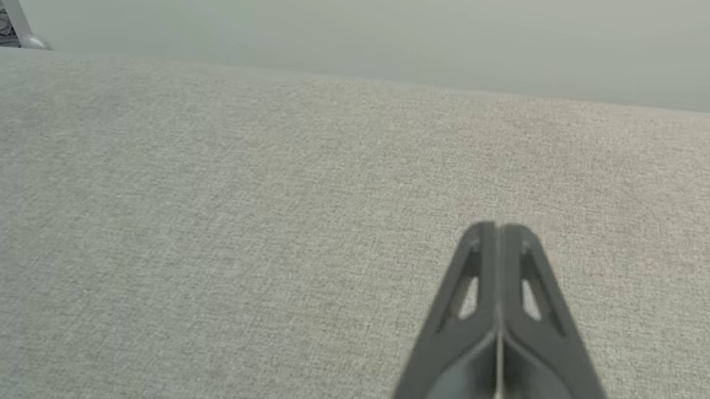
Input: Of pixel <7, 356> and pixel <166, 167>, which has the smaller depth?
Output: When pixel <7, 356> and pixel <166, 167> are compared by distance to the camera, the closer is pixel <7, 356>.
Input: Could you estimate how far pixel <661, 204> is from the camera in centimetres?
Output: From the lens, pixel <661, 204> is about 32.3 cm away.
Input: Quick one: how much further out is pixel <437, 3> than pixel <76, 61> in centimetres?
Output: Pixel <437, 3> is farther from the camera than pixel <76, 61> by 9.8 cm.
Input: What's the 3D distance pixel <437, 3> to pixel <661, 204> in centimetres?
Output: From pixel <437, 3> to pixel <661, 204> it is 38.9 cm.
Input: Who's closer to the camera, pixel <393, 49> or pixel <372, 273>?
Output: For pixel <393, 49> versus pixel <372, 273>, closer to the camera is pixel <372, 273>.
